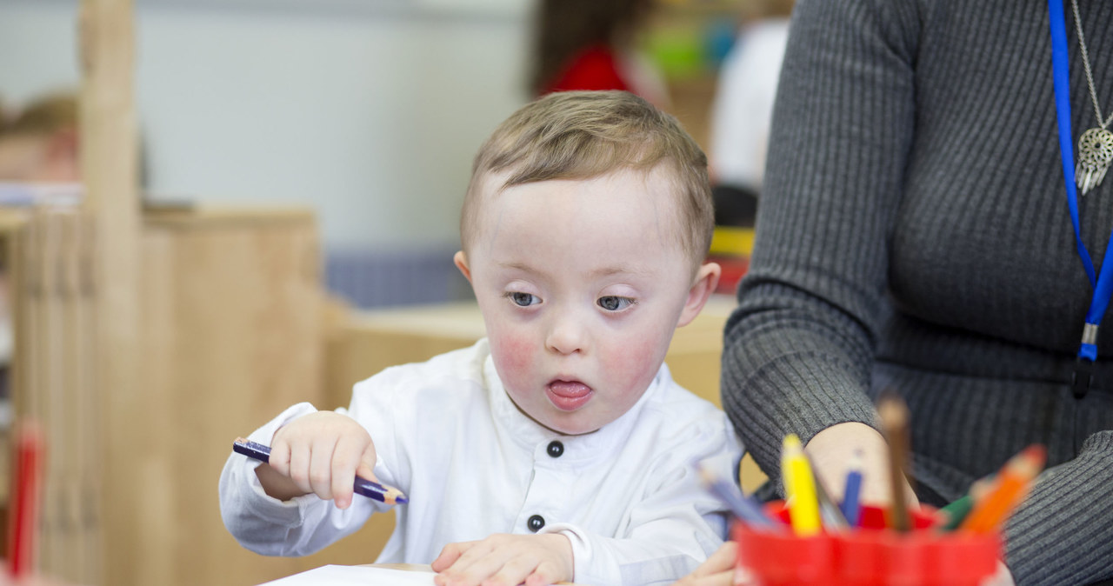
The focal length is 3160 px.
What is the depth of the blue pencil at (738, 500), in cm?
146.7
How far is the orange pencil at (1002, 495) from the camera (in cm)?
139.3
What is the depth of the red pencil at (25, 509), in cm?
138.2
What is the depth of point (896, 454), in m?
1.350
